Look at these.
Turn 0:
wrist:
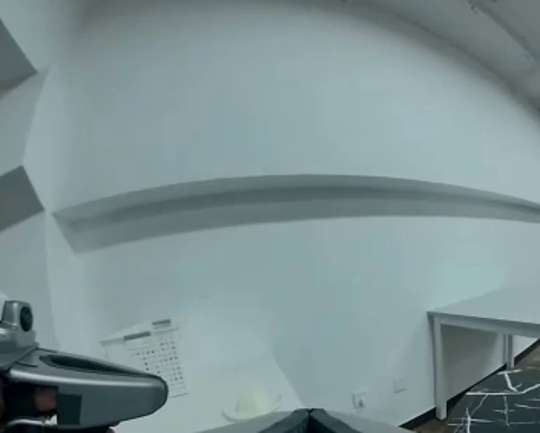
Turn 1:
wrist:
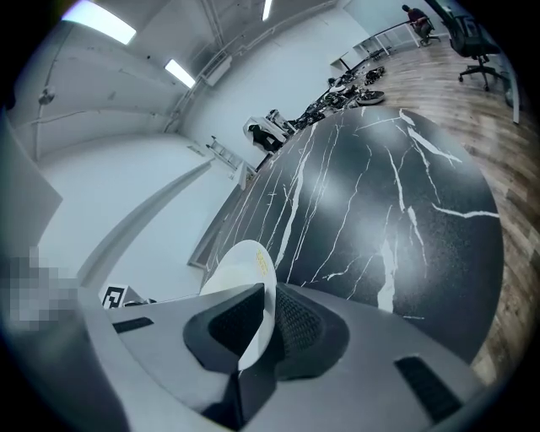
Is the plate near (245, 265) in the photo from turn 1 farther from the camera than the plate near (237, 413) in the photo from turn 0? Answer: no
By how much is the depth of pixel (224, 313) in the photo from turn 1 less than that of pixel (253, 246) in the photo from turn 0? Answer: 98.2 cm
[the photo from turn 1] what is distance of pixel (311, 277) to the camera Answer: about 13.3 cm
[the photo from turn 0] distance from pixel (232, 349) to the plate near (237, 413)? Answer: about 51.3 cm
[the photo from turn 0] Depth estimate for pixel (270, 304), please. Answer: about 97.3 cm
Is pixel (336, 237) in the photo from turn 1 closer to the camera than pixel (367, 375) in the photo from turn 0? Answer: yes
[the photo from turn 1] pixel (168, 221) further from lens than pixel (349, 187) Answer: yes
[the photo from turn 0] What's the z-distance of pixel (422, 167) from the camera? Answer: about 115.5 cm
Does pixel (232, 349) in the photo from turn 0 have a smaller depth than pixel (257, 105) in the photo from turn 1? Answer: yes
